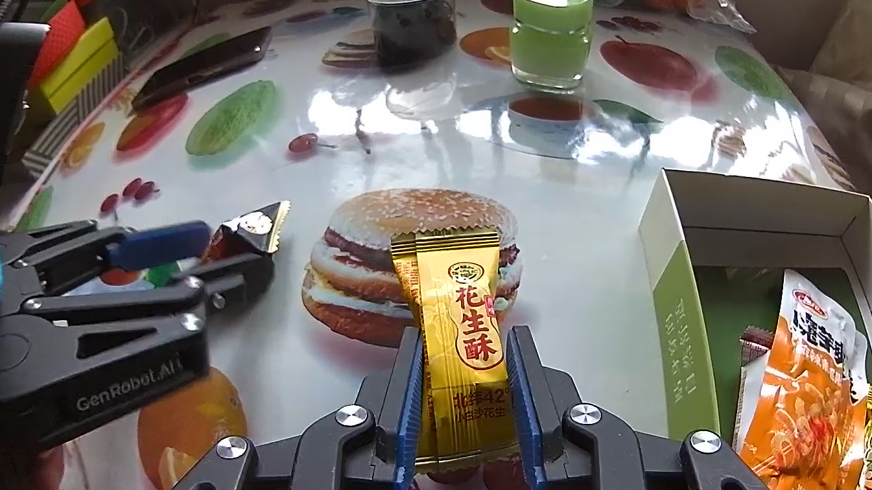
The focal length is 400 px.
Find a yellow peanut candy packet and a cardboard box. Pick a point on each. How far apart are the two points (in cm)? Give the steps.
Yellow peanut candy packet: pixel (458, 263), depth ≈ 13.3 cm
Cardboard box: pixel (703, 225), depth ≈ 16.3 cm
Offset across the image ≈ 11.5 cm
Depth offset = 16.3 - 13.3 = 3.0 cm
Straight-line distance = √(offset across the image² + depth offset²) = √(11.5² + 3.0²) = 11.9 cm
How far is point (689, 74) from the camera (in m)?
0.261
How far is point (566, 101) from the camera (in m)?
0.237
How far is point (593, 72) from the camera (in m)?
0.261
